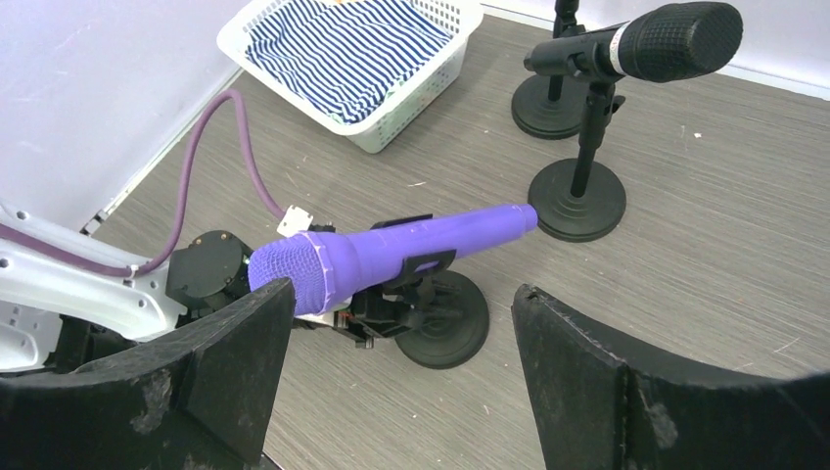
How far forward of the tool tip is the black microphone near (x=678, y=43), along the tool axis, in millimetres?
Approx. 155 mm
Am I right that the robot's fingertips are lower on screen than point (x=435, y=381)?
No
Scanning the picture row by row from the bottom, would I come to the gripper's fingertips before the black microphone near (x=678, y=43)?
Yes
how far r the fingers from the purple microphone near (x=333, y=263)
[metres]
Approx. 0.085 m
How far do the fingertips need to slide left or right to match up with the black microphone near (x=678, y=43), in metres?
Right by 0.156 m
